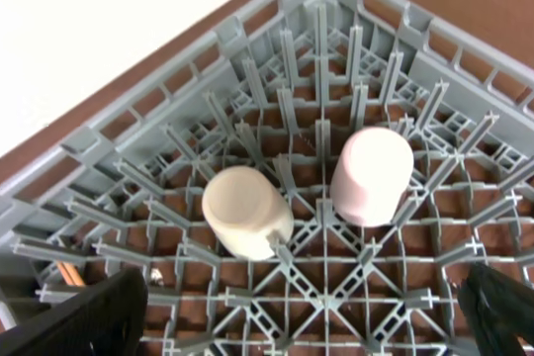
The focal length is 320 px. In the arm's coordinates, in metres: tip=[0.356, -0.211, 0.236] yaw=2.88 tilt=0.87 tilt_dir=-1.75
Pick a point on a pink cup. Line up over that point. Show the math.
Pink cup: pixel (375, 166)
Going straight down, the gripper lands at: (322, 317)
Gap right in the image ~ 0.047 m
Gap up in the image ~ 0.107 m
Image right, in the arm's axes = (cos(yaw), sin(yaw)) = (cos(2.88), sin(2.88)) = (-0.966, 0.259)
Image up, in the arm's axes = (-sin(yaw), cos(yaw)) = (-0.259, -0.966)
Move = gap right * image right + gap up * image up = 0.047 * (-0.966, 0.259) + 0.107 * (-0.259, -0.966) = (-0.073, -0.091) m
New position = tip + move = (0.356, -0.211) + (-0.073, -0.091) = (0.283, -0.302) m
Distance to move = sqrt((-0.073)**2 + (-0.091)**2) = 0.117 m
Already lined up (within 0.02 m)? 0.117 >= 0.02, so no
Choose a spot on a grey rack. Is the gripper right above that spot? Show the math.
Grey rack: pixel (258, 100)
Going straight down, the gripper lands at: (322, 317)
Gap right in the image ~ -0.071 m
Gap up in the image ~ 0.238 m
Image right, in the arm's axes = (cos(yaw), sin(yaw)) = (cos(2.88), sin(2.88)) = (-0.966, 0.259)
Image up, in the arm's axes = (-sin(yaw), cos(yaw)) = (-0.259, -0.966)
Move = gap right * image right + gap up * image up = -0.071 * (-0.966, 0.259) + 0.238 * (-0.259, -0.966) = (0.007, -0.248) m
New position = tip + move = (0.356, -0.211) + (0.007, -0.248) = (0.363, -0.459) m
Distance to move = sqrt(0.007**2 + (-0.248)**2) = 0.248 m
Lined up (within 0.02 m)? 0.248 >= 0.02, so no
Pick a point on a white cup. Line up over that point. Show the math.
White cup: pixel (247, 214)
Going straight down, the gripper lands at: (322, 317)
Gap right in the image ~ -0.053 m
Gap up in the image ~ 0.071 m
Image right, in the arm's axes = (cos(yaw), sin(yaw)) = (cos(2.88), sin(2.88)) = (-0.966, 0.259)
Image up, in the arm's axes = (-sin(yaw), cos(yaw)) = (-0.259, -0.966)
Move = gap right * image right + gap up * image up = -0.053 * (-0.966, 0.259) + 0.071 * (-0.259, -0.966) = (0.033, -0.082) m
New position = tip + move = (0.356, -0.211) + (0.033, -0.082) = (0.389, -0.293) m
Distance to move = sqrt(0.033**2 + (-0.082)**2) = 0.088 m
Already lined up (within 0.02 m)? 0.088 >= 0.02, so no
